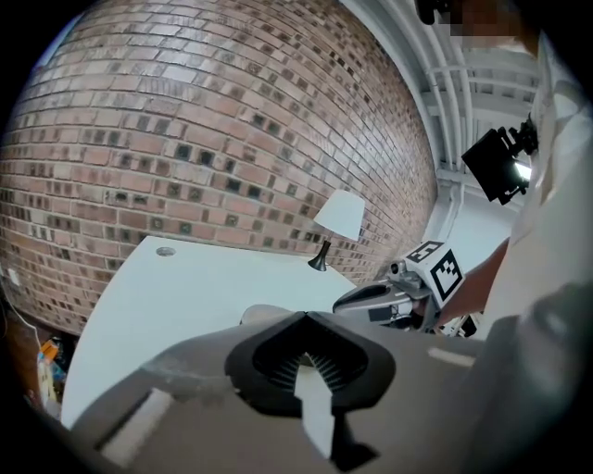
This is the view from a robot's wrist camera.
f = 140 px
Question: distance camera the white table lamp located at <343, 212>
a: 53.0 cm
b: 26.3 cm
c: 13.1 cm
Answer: a

